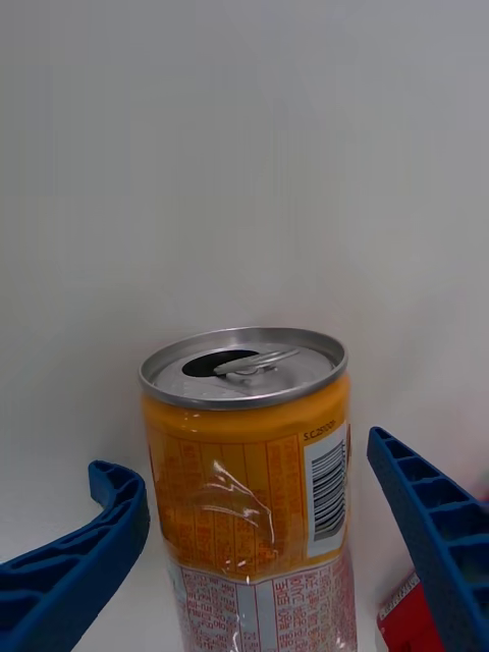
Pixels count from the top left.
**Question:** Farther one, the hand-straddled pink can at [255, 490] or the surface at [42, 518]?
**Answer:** the surface at [42, 518]

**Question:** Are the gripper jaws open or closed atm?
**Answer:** open

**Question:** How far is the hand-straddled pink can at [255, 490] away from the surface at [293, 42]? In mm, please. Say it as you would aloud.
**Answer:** one hundred twenty-one millimetres

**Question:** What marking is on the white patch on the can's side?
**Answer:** a black-striped barcode

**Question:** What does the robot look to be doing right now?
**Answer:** lining up to grasp a can

